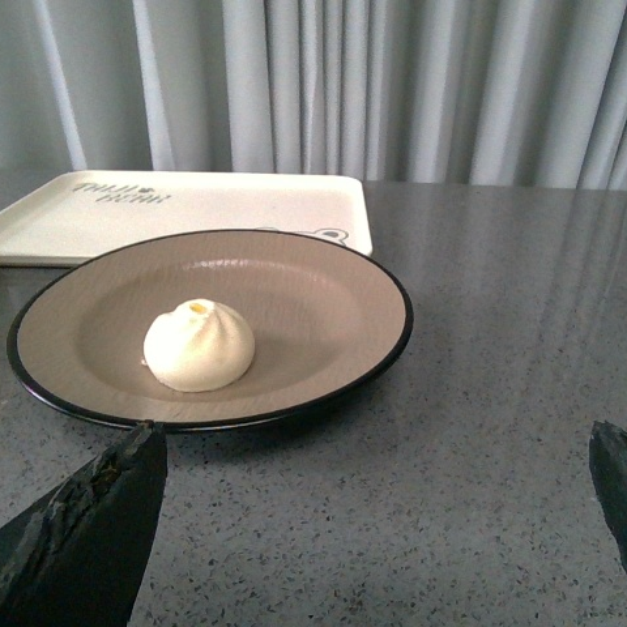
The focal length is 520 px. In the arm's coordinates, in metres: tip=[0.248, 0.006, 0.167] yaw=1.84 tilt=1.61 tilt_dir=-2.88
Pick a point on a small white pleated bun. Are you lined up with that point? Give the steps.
Small white pleated bun: at (200, 348)
Spot straight below the gripper: below the image
Error right in the image: about -0.072 m
Error up in the image: about 0.145 m
Image right, in the arm's axes = (cos(yaw), sin(yaw)) = (cos(1.84), sin(1.84)) = (-0.266, 0.964)
Image up, in the arm's axes = (-sin(yaw), cos(yaw)) = (-0.964, -0.266)
Move = error right * image right + error up * image up = -0.072 * (-0.266, 0.964) + 0.145 * (-0.964, -0.266) = (-0.121, -0.108) m
Goal = tip + move = (0.248, 0.006) + (-0.121, -0.108) = (0.127, -0.102) m
Distance to move = sqrt((-0.121)^2 + (-0.108)^2) = 0.162 m
Lined up (within 0.02 m)? 0.162 >= 0.02, so no
